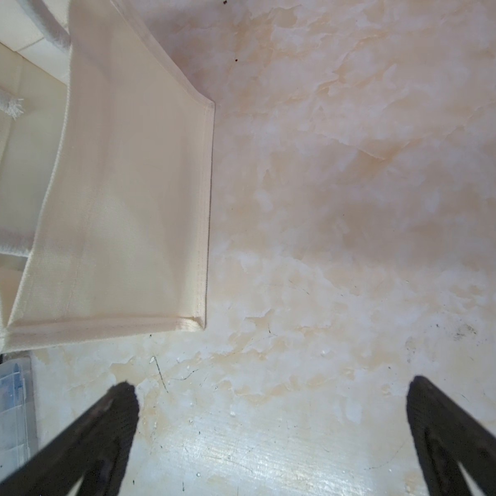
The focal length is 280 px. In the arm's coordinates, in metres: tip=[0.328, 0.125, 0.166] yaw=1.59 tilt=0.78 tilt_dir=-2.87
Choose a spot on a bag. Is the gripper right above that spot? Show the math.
Bag: at (126, 194)
Going straight down, the gripper lands at: (319, 356)
Offset right in the picture: about -0.123 m
Offset up in the picture: about 0.108 m
Picture right, in the arm's axes = (cos(yaw), sin(yaw)) = (cos(1.59), sin(1.59)) = (-0.019, 1.000)
Picture up, in the arm's axes = (-sin(yaw), cos(yaw)) = (-1.000, -0.019)
Move = offset right * picture right + offset up * picture up = -0.123 * (-0.019, 1.000) + 0.108 * (-1.000, -0.019) = (-0.106, -0.125) m
New position = tip + move = (0.328, 0.125) + (-0.106, -0.125) = (0.222, 0.000) m
Distance to move = sqrt((-0.106)^2 + (-0.125)^2) = 0.164 m
Lined up (within 0.02 m)? 0.164 >= 0.02, so no
